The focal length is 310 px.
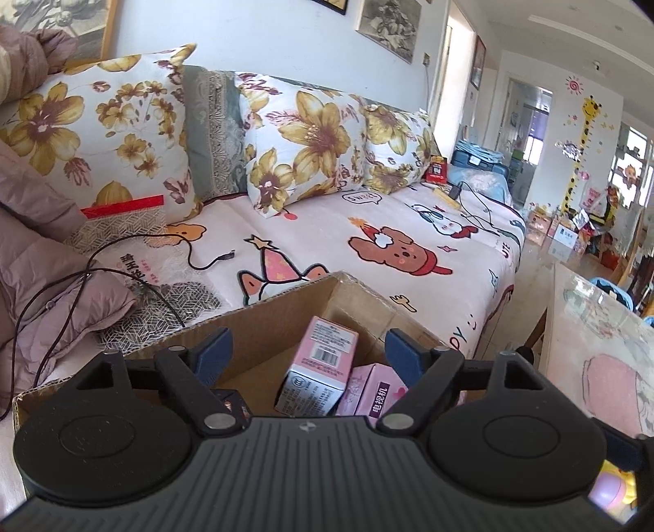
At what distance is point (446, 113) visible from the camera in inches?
89.81

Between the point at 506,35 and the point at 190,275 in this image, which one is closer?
the point at 190,275

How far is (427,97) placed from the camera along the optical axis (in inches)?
65.85

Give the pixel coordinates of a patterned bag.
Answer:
(135, 229)

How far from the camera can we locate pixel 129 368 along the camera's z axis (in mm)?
80

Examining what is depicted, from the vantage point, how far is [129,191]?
454mm

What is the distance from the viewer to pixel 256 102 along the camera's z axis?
652 millimetres

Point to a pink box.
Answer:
[376, 393]

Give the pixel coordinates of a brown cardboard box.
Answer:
(282, 315)

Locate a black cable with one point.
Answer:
[190,255]

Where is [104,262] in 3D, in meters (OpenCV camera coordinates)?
(-0.329, 0.006, 0.404)

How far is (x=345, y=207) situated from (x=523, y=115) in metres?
4.37

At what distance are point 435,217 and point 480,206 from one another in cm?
47.1

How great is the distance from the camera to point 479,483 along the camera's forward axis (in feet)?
0.12

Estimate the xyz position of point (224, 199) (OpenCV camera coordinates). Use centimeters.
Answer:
(-21.7, -14.9, 73.6)

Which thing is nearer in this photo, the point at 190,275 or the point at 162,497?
the point at 162,497

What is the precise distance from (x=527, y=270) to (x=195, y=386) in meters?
2.35

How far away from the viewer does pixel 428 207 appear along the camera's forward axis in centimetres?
111.5

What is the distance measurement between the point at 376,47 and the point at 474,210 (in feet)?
2.94

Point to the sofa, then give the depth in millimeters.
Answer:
(388, 246), 756 millimeters

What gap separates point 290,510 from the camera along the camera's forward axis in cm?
3.6

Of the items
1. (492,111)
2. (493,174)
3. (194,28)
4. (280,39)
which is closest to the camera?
(194,28)

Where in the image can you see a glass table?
(601,340)
